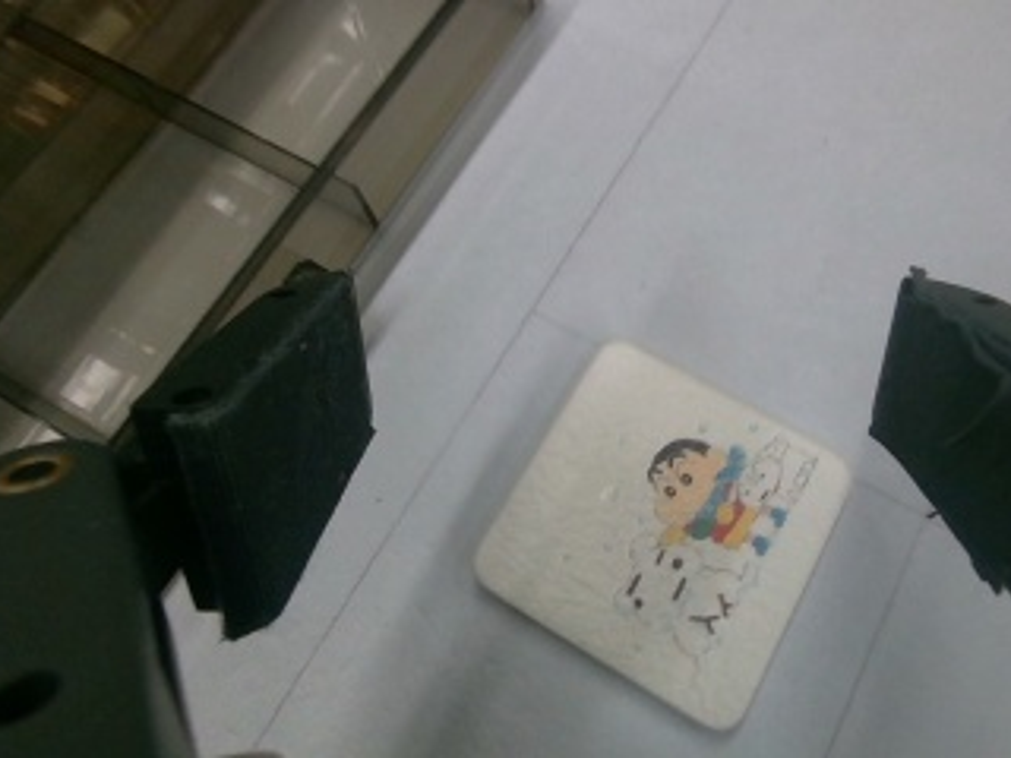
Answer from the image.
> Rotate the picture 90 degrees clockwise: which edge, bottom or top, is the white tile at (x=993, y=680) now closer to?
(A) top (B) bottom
(B) bottom
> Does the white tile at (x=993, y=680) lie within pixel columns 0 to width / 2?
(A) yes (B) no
(B) no
